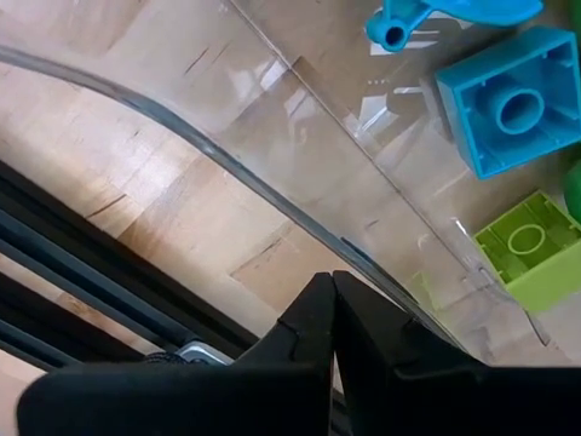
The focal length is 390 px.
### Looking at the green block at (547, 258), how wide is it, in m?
about 0.032 meters

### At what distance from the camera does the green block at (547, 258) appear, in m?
about 0.139 meters

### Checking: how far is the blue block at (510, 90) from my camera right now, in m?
about 0.114 meters

